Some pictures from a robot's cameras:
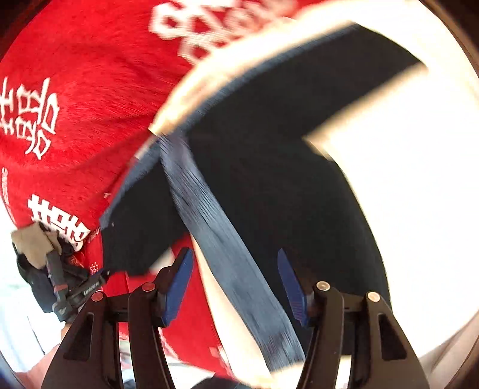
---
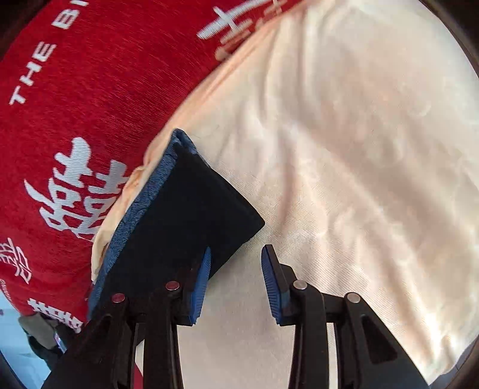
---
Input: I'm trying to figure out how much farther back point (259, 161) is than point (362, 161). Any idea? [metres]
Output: 0.047
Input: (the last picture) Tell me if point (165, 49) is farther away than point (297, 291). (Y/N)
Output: Y
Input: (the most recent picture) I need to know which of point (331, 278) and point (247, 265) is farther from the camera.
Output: point (247, 265)
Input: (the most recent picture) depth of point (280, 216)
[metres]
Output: 0.160
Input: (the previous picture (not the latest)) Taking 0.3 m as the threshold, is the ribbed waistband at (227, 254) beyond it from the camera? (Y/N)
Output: N
